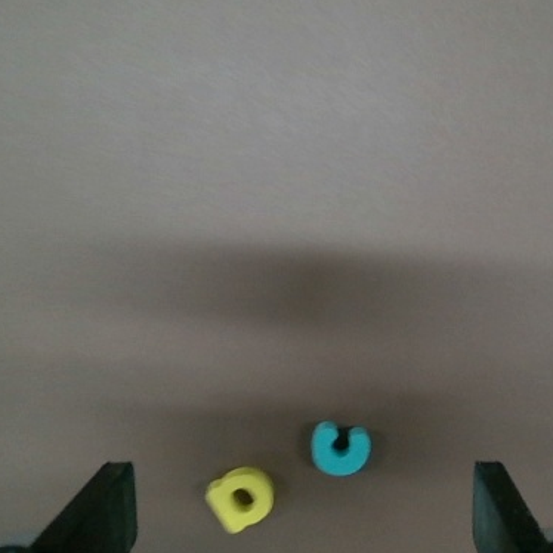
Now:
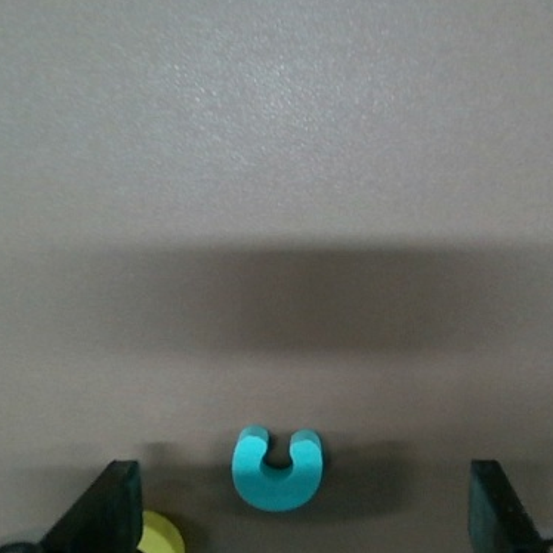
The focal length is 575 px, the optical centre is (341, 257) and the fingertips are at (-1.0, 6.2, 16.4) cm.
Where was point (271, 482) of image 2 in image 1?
[336, 457]
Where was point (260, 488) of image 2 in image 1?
[329, 460]
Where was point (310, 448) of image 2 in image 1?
[363, 439]
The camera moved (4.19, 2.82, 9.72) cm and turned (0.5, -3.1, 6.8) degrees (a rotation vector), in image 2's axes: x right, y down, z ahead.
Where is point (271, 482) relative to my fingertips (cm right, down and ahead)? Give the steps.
In image 1: (336, 457)
Lens distortion: small
Without the rotation = (336, 457) rotated by (-0.5, 3.1, -6.8) degrees = (391, 460)
Disparity in x = 391 - 271 = 120 px
Pixels from centre = 391 - 341 = 50 px
Depth = (focal length * move right - pixels from centre * move ahead) / disparity = (575 * 4.19 - 50 * 9.72) / 120 = (2409.25 - 486) / 120 = 1923.25 / 120 = 16.0 cm
Right of the camera = (x - centre x) * depth / focal length = (271 - 341) * 16.0 / 575 = -1.9 cm
Down from the camera = (y - centre y) * depth / focal length = (482 - 257) * 16.0 / 575 = 6.3 cm
Offset = (right, down, depth) - fingertips = (-1.9, 6.3, 16.0) - (-1.0, 6.2, 16.4) = (-0.9, 0.1, -0.4) cm
Would closing now pinch that exact spot? yes
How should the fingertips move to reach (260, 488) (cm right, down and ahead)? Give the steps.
In image 1: (329, 460)
Lens distortion: small
Without the rotation = (329, 460) rotated by (-0.5, 3.1, -6.8) degrees = (385, 464)
Disparity in x = 385 - 260 = 125 px
Pixels from centre = 385 - 341 = 44 px
Depth = (focal length * move right - pixels from centre * move ahead) / disparity = (575 * 4.19 - 44 * 9.72) / 125 = (2409.25 - 427.68) / 125 = 1981.57 / 125 = 15.9 cm
Right of the camera = (x - centre x) * depth / focal length = (260 - 341) * 15.9 / 575 = -2.2 cm
Down from the camera = (y - centre y) * depth / focal length = (488 - 257) * 15.9 / 575 = 6.4 cm
Offset = (right, down, depth) - fingertips = (-2.2, 6.4, 15.9) - (-1.0, 6.2, 16.4) = (-1.2, 0.2, -0.5) cm
Would closing now pinch that exact spot? yes
